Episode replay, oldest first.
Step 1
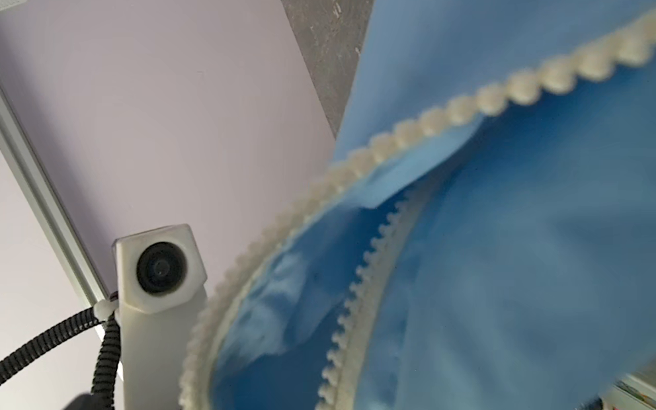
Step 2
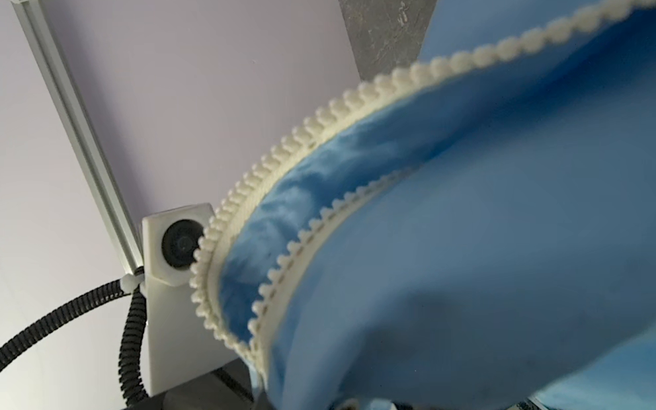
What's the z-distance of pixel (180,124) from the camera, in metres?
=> 0.604 m
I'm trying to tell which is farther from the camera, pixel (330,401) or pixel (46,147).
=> pixel (46,147)
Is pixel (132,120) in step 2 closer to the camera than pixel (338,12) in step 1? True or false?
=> false
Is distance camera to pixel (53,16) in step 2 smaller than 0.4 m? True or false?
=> false
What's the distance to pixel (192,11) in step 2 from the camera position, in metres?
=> 0.577 m
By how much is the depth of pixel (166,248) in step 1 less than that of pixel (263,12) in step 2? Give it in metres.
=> 0.417 m
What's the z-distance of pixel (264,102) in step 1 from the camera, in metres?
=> 0.627 m
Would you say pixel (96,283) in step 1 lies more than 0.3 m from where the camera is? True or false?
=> true
